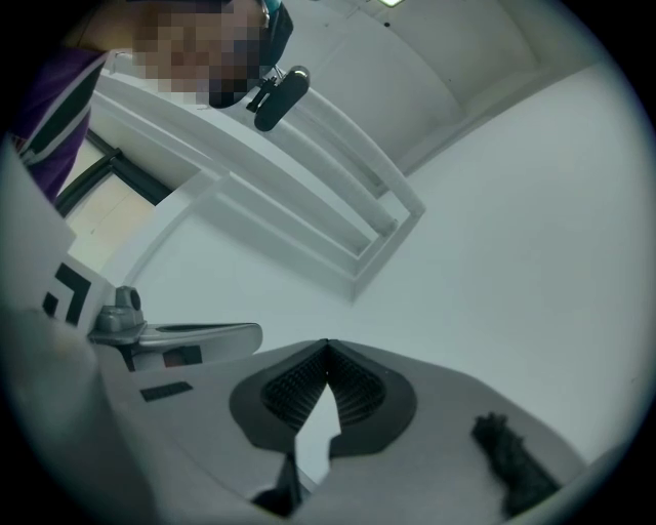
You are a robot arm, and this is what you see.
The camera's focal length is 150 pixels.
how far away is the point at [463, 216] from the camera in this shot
I'd say 0.527 meters.

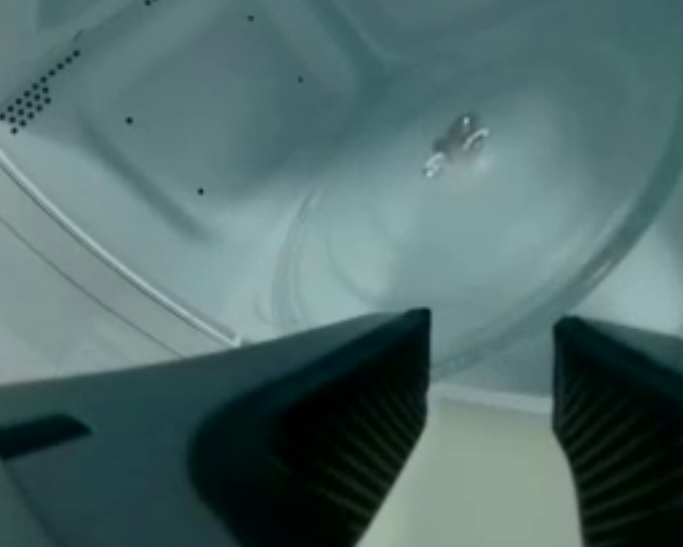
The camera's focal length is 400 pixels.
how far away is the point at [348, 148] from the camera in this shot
I'd say 0.297 meters.

